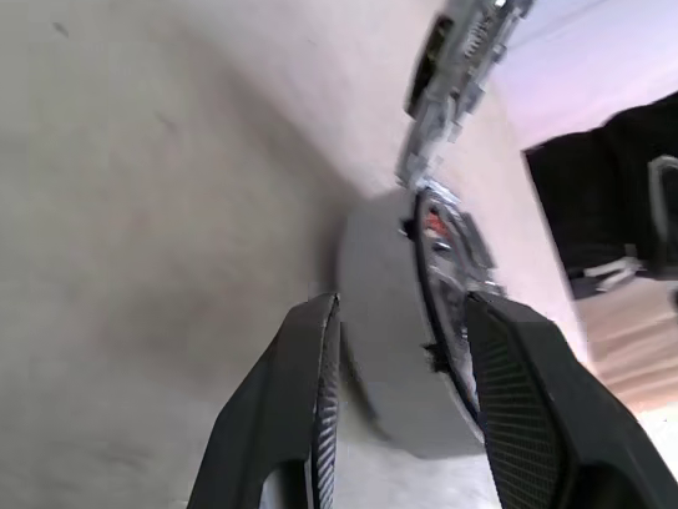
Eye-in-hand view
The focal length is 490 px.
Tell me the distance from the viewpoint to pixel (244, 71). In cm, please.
15 cm
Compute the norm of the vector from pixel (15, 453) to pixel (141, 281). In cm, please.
3 cm
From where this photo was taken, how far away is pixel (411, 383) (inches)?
5 in
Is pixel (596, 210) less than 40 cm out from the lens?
no
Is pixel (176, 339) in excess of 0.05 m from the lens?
yes
